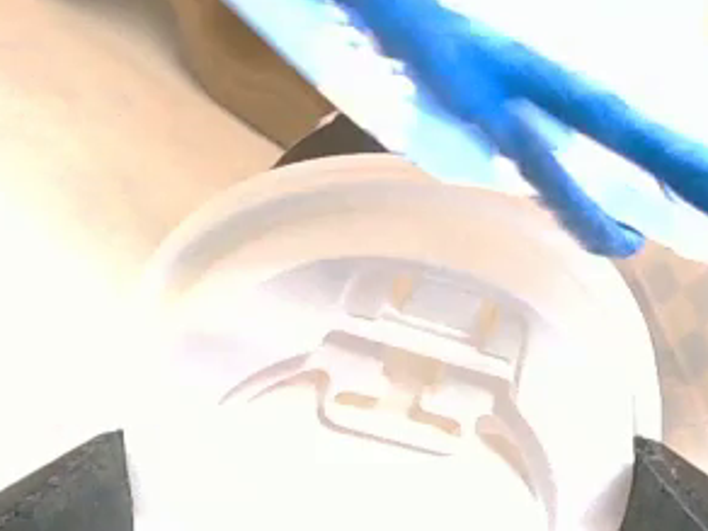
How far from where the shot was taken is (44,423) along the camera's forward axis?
1.154ft

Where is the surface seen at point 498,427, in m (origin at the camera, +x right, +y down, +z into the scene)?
(0.021, 0.023, 0.135)

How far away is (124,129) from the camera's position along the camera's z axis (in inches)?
14.91

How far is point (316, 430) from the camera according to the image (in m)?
0.137

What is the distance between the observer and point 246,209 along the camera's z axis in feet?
0.439

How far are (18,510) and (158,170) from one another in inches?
10.92

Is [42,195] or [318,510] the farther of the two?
[42,195]

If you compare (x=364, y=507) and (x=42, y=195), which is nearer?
(x=364, y=507)

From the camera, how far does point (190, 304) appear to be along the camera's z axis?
0.440ft

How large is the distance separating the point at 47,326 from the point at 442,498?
0.253m

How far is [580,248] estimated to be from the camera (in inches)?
5.22

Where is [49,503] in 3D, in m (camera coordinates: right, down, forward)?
(-0.036, 0.028, 0.113)

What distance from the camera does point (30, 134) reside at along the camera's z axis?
372mm

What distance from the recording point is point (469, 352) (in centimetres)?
13.1

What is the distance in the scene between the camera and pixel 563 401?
0.432 ft

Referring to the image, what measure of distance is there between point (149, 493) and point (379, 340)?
1.69 inches

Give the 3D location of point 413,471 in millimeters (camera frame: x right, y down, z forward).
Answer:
(9, 30, 138)

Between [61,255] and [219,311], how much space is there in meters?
0.250

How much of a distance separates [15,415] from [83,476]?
0.800 feet
